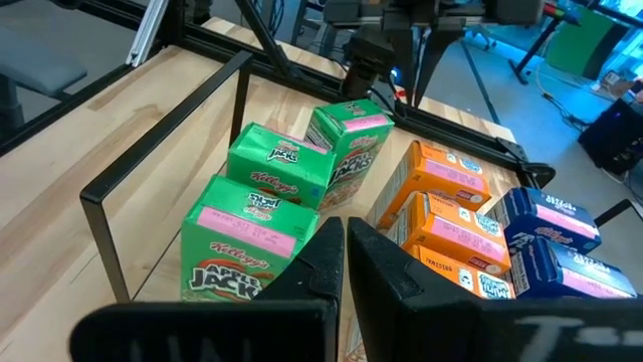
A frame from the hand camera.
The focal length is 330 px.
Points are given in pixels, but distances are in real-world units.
Judging from the image, how far is the point at column 341, row 97 from the point at column 440, row 24? A rough figure will do.
0.4 metres.
Is the point at column 522, row 69 nearer to the point the photo was taken from than the point at column 126, row 82? (yes/no)
No.
What depth does the camera see the point at column 341, row 97 at? A rough figure will do.
0.6 metres.
What's the distance to the point at column 635, row 250 from the camera position? A rough figure will do.
2.2 metres.
The point at column 440, row 24 is how far from the camera? A rough figure will do.
0.3 metres.
